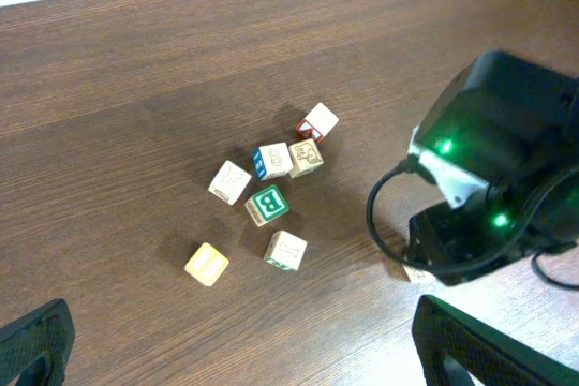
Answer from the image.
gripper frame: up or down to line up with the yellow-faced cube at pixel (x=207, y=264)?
Down
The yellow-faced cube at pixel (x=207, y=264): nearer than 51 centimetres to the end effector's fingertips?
Yep
